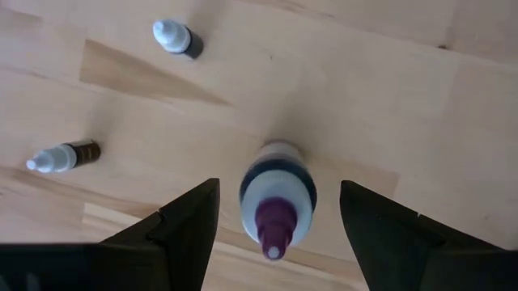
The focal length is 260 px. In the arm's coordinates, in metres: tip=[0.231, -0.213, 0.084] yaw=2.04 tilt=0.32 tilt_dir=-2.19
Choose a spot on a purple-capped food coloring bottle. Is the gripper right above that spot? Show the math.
Purple-capped food coloring bottle: pixel (277, 203)
Where the gripper would land: (285, 193)
Offset right in the image ≈ -0.002 m
Offset up in the image ≈ 0.001 m
Image right, in the arm's axes = (cos(yaw), sin(yaw)) = (cos(2.04), sin(2.04)) = (-0.452, 0.892)
Image up, in the arm's axes = (-sin(yaw), cos(yaw)) = (-0.892, -0.452)
Move = offset right × image right + offset up × image up = -0.002 × (-0.452, 0.892) + 0.001 × (-0.892, -0.452) = (0.000, -0.002) m
Goal = tip + move = (0.231, -0.213) + (0.000, -0.002) = (0.231, -0.215) m
Distance to move = √(0.000² + (-0.002)²) = 0.002 m
Lined up (within 0.02 m)? 0.002 < 0.02, so yes
